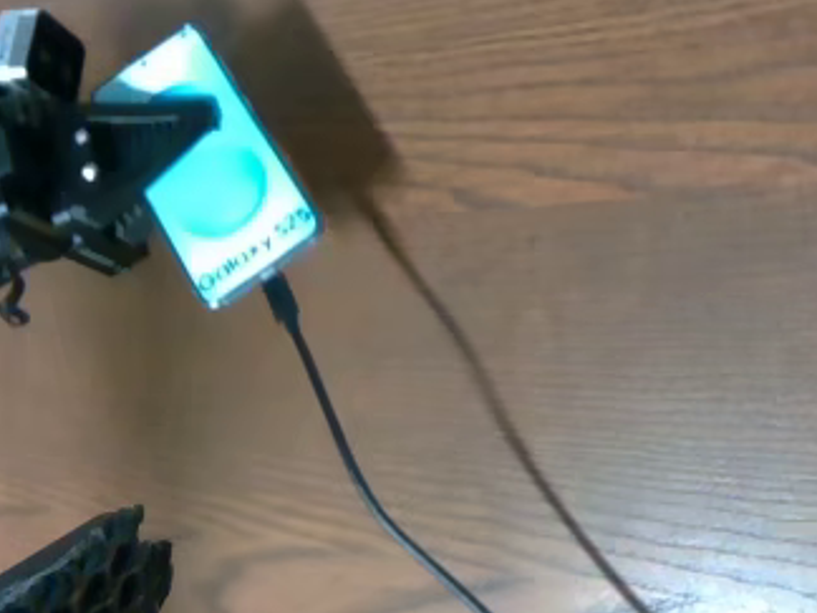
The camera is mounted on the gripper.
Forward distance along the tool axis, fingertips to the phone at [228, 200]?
~30.5 centimetres

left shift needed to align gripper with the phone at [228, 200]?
yes

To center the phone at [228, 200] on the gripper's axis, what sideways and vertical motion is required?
left by 14.9 centimetres; down by 7.0 centimetres

